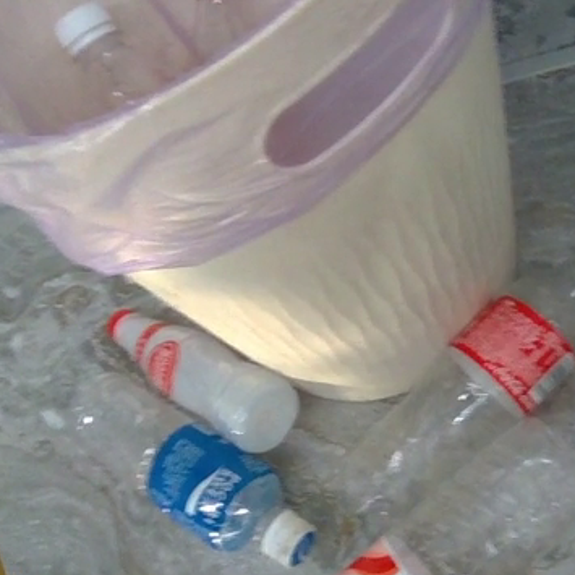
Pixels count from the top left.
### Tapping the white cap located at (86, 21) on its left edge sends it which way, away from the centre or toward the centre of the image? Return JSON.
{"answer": "toward the centre"}

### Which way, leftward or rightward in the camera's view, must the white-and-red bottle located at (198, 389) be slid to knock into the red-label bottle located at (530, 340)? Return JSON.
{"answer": "rightward"}

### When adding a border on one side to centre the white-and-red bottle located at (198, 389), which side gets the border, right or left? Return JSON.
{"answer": "left"}

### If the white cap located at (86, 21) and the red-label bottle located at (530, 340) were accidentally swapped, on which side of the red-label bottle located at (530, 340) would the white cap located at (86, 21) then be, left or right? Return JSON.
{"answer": "right"}

